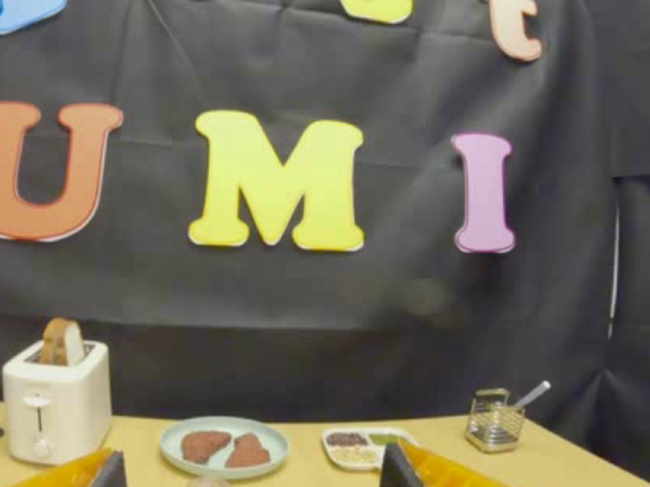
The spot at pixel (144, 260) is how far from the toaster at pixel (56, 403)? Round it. ~39 centimeters.
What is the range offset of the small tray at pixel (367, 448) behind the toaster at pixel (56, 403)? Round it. ~19 centimeters.
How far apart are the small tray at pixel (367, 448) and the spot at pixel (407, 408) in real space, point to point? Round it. ~30 centimeters.
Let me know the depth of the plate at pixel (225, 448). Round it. ~73 centimeters.
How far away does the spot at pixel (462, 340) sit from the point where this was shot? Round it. ~110 centimeters.
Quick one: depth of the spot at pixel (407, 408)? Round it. ~105 centimeters.
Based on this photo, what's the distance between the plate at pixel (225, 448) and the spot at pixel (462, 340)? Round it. ~59 centimeters.
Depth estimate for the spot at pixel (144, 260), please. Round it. ~91 centimeters.
